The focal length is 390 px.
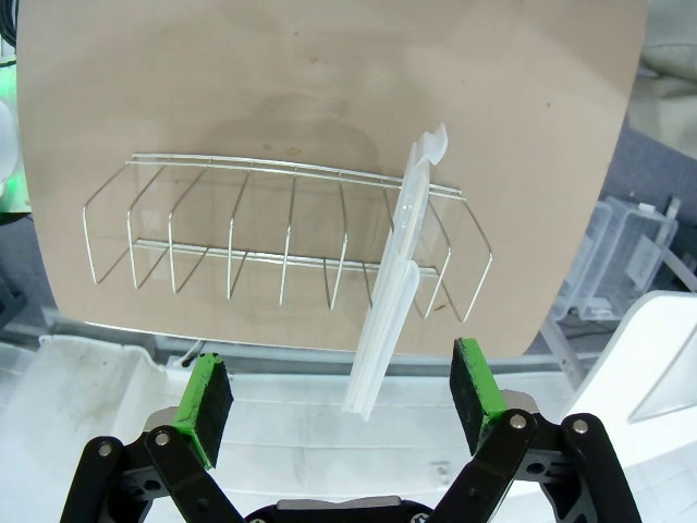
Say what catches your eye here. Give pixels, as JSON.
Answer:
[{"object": "loose clear lid", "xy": [394, 295]}, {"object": "wire rack", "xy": [263, 245]}]

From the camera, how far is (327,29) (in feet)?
0.878

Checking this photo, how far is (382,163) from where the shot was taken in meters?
0.332

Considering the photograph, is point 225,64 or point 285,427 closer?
point 225,64

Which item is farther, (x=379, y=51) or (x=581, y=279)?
(x=581, y=279)

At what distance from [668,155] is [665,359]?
123.6 cm

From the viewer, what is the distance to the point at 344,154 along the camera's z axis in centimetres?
32.5

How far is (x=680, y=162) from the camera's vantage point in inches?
49.54

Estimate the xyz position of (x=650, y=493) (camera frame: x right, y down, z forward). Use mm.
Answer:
(1288, 963, 1124)

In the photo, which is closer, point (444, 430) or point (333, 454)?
point (333, 454)

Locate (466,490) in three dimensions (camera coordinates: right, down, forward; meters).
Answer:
(0.024, 0.047, 0.071)

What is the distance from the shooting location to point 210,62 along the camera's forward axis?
0.896ft

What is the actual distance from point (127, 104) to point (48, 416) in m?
1.410

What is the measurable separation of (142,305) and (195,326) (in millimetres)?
65

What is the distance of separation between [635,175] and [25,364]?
284.9 centimetres

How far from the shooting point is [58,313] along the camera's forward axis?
1.481 m

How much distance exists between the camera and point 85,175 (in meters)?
0.310

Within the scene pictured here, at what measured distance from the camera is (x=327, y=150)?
32.2 centimetres
